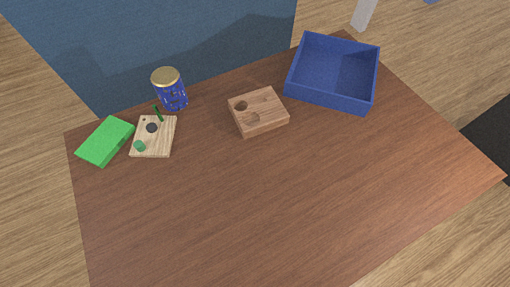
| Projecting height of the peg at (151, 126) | 0.9 cm |
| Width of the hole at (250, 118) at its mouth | 4.8 cm |
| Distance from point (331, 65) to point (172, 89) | 50.7 cm |
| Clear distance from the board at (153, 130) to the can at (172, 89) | 1.9 cm |
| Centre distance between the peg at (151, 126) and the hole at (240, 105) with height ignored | 24.6 cm |
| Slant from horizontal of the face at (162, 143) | 0 deg |
